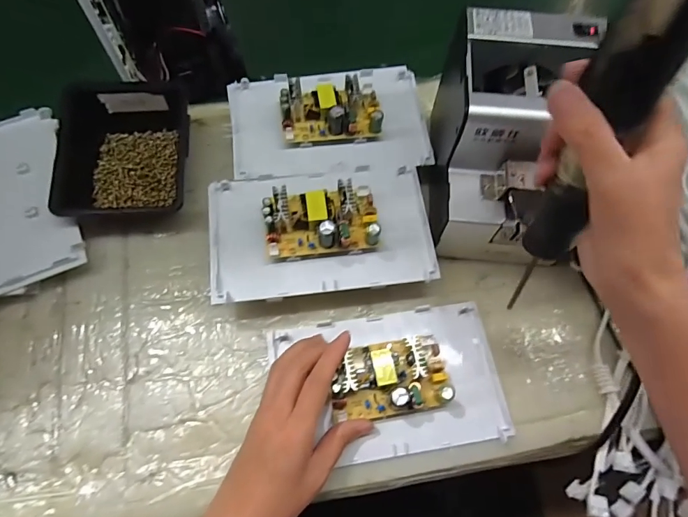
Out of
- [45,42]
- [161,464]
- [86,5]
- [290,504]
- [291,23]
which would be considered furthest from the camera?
[291,23]

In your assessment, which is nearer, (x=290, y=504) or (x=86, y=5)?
(x=290, y=504)

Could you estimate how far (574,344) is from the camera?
0.388 metres

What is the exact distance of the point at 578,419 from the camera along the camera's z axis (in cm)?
36.3

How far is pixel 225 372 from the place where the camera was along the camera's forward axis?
374 mm

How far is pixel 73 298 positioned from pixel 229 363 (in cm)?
16.5

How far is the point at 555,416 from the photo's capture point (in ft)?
1.195

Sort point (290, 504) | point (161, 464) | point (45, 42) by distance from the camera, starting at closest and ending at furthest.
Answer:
point (290, 504), point (161, 464), point (45, 42)

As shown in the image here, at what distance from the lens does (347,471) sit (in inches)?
13.74

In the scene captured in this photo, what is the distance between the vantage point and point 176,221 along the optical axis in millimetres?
432

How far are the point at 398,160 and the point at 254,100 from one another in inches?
6.39

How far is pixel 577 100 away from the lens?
231 mm

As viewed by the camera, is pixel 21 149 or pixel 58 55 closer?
pixel 21 149

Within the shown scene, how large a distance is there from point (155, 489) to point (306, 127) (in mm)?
345

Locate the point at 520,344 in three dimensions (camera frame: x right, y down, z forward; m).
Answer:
(0.164, 0.079, 0.390)

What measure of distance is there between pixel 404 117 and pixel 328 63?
61.1cm

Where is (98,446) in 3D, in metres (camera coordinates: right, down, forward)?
(-0.205, 0.156, 0.349)

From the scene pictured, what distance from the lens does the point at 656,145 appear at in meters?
0.244

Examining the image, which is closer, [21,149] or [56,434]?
[56,434]

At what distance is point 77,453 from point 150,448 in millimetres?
61

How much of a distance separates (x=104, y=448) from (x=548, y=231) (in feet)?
1.292

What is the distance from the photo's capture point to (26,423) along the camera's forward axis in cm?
35.6

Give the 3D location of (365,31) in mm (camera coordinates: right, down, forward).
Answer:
(48, -510, 944)
